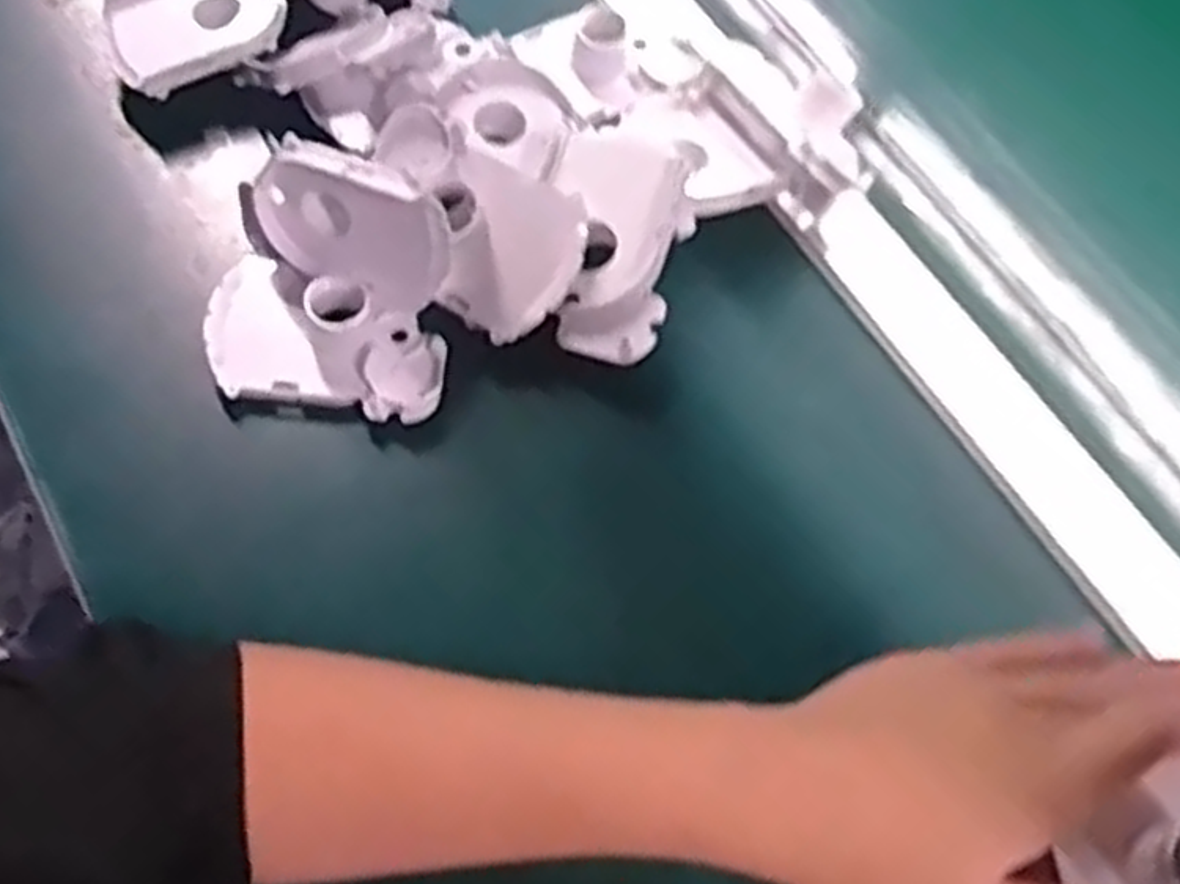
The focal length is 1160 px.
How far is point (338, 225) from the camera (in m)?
0.474
